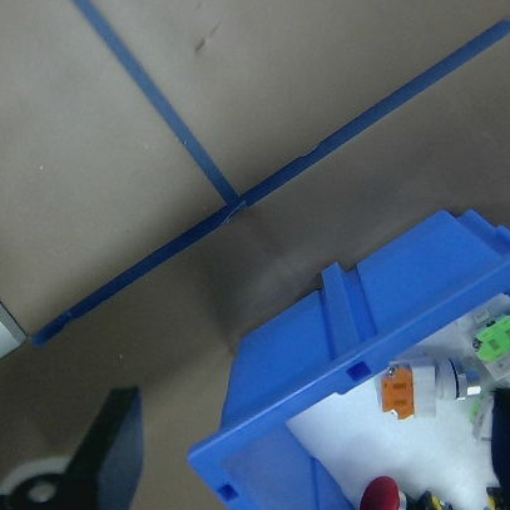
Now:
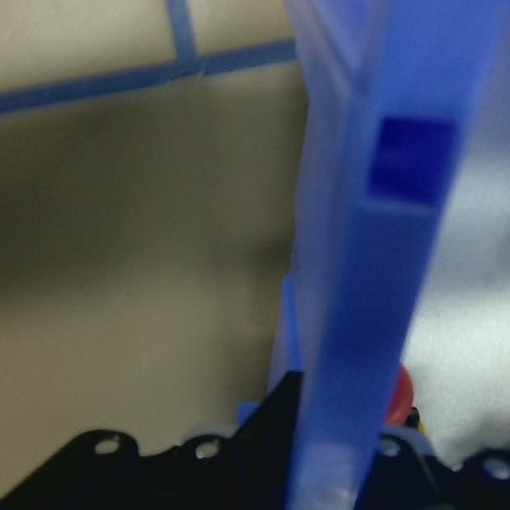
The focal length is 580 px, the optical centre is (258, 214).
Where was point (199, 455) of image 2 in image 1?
on the gripper
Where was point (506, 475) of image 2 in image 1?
on the gripper
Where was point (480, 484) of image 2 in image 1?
on the gripper
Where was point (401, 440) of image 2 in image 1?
on the gripper
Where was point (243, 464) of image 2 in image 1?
on the gripper
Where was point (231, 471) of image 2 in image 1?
on the gripper
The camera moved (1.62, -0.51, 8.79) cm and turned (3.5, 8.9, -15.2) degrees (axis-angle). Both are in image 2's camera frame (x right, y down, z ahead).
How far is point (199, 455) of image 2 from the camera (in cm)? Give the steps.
Match in image 1: it moves with the camera, so can't triangulate
Estimated depth: about 11.0 cm
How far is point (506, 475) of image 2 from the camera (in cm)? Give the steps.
Match in image 1: it moves with the camera, so can't triangulate
Estimated depth: about 10.2 cm
